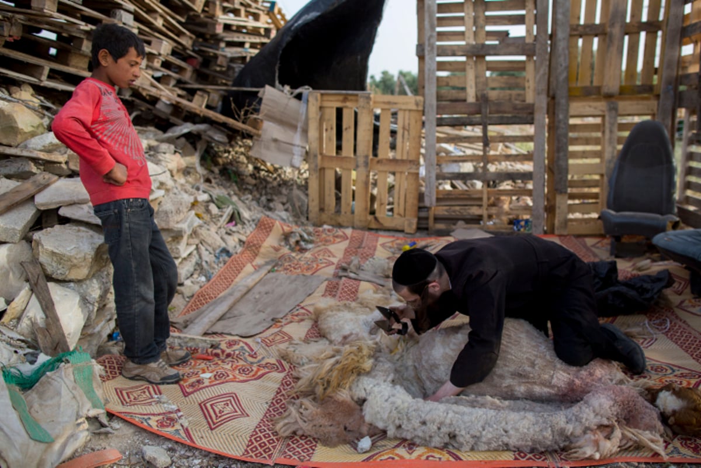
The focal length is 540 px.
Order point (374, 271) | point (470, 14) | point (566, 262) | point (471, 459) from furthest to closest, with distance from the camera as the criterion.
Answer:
point (470, 14)
point (374, 271)
point (566, 262)
point (471, 459)

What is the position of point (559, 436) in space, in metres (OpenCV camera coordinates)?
(1.08, 1.05, 2.80)

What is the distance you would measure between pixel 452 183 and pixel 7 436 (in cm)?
840

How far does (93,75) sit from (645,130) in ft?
17.4

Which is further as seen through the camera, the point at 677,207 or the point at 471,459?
the point at 677,207

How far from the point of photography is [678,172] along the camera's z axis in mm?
7973

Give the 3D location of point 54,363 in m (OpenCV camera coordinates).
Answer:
(-1.67, 0.73, 3.05)

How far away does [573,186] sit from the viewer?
24.4 ft

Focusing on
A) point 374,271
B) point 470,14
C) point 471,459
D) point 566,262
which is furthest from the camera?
point 470,14

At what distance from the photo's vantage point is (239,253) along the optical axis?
6086 mm

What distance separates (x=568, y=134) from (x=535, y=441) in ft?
17.9

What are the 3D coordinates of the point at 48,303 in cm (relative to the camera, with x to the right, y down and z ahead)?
(-196, 45, 352)

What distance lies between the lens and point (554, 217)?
748 centimetres

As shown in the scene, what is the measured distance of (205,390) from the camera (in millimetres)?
3463

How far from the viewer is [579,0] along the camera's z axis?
7.06 meters

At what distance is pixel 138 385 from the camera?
11.3 feet

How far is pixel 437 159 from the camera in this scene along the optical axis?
24.7ft

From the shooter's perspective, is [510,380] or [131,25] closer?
[510,380]

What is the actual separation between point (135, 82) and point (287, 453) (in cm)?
474

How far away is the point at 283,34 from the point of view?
23.4ft

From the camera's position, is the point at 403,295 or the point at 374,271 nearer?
the point at 403,295

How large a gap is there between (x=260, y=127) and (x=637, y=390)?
565 centimetres

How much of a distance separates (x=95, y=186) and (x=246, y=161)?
5.15m
